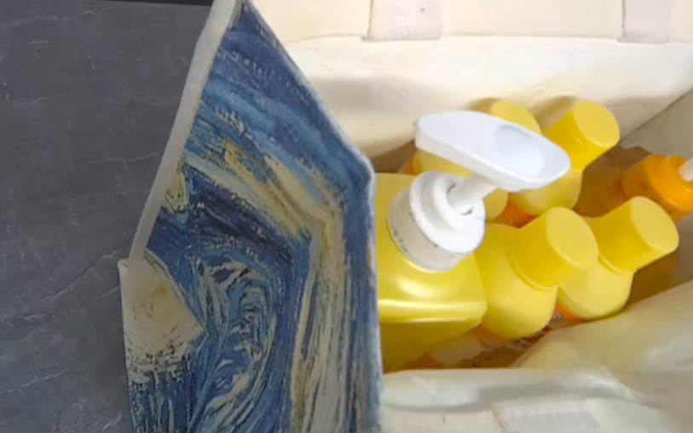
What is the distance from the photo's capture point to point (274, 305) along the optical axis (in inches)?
8.81

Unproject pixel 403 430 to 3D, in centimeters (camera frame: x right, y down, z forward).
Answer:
(1.4, 5.6, 18.0)

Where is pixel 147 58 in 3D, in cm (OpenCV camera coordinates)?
(-18.6, -13.7, 49.9)

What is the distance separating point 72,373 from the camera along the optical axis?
371 mm

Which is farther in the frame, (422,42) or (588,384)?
(422,42)

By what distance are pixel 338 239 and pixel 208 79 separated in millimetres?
85

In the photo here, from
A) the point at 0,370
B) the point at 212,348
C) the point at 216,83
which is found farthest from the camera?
the point at 0,370

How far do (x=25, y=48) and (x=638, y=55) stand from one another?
0.454 meters

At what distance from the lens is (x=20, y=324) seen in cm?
36.7

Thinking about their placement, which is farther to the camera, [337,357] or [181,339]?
[181,339]

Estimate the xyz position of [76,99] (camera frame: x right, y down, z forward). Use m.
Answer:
(-0.231, -0.093, 0.451)

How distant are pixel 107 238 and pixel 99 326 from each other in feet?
0.204

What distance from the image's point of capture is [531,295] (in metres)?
0.291

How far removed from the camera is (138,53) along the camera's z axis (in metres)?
0.496

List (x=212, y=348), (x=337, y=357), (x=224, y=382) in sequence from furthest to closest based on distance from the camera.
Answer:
(x=212, y=348)
(x=224, y=382)
(x=337, y=357)

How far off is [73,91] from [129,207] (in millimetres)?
113

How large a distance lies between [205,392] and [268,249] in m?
0.107

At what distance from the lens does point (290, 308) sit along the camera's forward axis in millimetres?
206

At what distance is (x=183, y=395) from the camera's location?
35.3cm

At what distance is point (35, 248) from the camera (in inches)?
15.34

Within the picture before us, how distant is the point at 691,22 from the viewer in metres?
0.348

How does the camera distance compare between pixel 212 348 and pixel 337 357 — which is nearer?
pixel 337 357

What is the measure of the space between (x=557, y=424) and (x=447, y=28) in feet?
0.544
